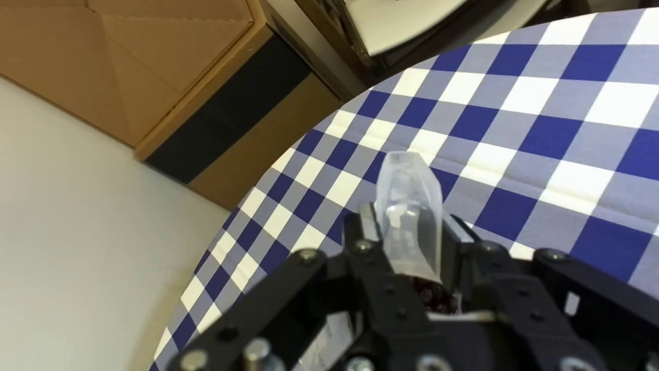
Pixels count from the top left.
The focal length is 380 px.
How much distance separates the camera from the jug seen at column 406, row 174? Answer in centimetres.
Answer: The jug seen at column 406, row 174 sits about 17.5cm away.
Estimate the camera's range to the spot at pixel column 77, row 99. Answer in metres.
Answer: It's 1.032m away.
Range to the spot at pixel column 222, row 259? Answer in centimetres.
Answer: It's 61.8cm away.
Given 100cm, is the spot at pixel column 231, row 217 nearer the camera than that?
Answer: yes
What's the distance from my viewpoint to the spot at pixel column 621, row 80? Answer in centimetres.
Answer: Its depth is about 34.4cm.
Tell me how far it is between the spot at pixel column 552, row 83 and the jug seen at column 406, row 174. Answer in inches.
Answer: Straight line: 11.9in.
